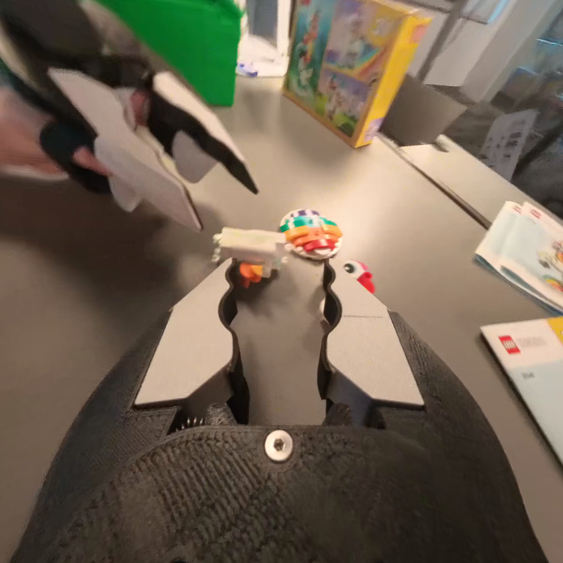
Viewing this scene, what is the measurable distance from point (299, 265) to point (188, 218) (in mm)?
106

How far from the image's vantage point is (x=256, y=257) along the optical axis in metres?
0.18

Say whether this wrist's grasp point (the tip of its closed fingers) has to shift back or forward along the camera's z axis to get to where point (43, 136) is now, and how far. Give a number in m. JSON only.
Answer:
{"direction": "back", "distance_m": 0.021}

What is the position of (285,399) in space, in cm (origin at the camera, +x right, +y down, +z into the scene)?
(0.3, 7.5, 15.1)

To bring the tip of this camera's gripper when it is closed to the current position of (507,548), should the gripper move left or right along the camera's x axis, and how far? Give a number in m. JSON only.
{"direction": "right", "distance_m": 0.039}

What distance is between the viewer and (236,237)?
6.87 inches

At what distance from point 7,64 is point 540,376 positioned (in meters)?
0.39

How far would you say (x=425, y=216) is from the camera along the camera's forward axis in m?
0.30

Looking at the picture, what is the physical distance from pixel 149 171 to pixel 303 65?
391 millimetres

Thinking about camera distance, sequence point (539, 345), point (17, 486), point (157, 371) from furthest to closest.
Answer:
point (539, 345) → point (17, 486) → point (157, 371)

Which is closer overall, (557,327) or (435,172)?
(557,327)

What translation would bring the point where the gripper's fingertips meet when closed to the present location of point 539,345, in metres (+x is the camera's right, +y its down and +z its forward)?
(0.227, 0.070, 0.054)

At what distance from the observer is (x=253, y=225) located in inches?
9.09

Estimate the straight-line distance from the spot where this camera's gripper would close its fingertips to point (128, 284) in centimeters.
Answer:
11.5

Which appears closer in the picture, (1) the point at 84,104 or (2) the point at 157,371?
(2) the point at 157,371

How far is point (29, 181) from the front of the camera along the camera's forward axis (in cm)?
20.8

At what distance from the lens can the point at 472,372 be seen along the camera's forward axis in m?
0.19

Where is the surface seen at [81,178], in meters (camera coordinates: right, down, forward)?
(-0.130, -0.067, 0.154)

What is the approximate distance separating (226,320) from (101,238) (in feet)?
0.51

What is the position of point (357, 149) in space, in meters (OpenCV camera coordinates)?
(0.118, -0.204, 0.365)

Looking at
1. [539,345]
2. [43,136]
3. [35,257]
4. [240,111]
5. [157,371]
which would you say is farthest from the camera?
[240,111]

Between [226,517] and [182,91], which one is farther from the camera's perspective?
[182,91]

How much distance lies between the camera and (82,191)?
213mm

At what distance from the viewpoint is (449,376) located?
0.07 metres

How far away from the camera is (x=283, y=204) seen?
0.844 feet

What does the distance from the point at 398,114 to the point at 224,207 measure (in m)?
0.43

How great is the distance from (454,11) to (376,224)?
583mm
